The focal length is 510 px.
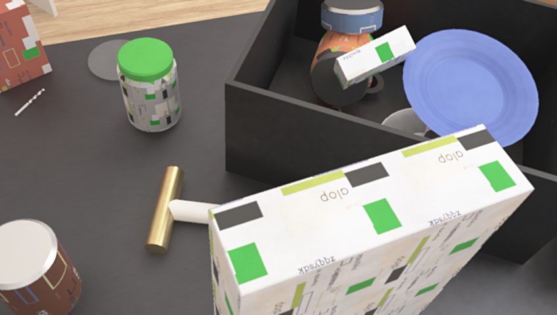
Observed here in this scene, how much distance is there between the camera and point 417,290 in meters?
0.420

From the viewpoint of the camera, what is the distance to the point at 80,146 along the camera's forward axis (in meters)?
0.696

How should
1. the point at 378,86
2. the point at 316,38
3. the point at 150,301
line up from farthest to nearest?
the point at 316,38 > the point at 378,86 > the point at 150,301

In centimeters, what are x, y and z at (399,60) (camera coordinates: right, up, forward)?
(15.0, 12.1, 63.5)

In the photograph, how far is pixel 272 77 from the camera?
30.73 inches

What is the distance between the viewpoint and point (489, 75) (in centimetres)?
64.9

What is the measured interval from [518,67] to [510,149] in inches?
5.95

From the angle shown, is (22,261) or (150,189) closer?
(22,261)

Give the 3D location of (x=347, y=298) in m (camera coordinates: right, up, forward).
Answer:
(0.047, -0.097, 0.351)

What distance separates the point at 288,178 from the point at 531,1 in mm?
404

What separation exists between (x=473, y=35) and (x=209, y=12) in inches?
50.74

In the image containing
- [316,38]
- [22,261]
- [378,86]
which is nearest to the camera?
[22,261]

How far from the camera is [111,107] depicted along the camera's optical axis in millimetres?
739

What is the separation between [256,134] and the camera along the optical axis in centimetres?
60.7

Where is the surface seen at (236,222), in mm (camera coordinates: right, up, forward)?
(-24, -37, 288)

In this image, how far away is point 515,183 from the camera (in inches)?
12.60

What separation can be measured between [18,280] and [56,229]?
0.157 meters

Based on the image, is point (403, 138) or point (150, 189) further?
point (150, 189)

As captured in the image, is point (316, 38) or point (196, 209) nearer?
point (196, 209)

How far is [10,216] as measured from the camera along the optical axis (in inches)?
24.71

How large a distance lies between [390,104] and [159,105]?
34.6 cm

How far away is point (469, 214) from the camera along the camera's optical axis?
309 mm

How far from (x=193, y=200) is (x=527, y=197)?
1.290ft
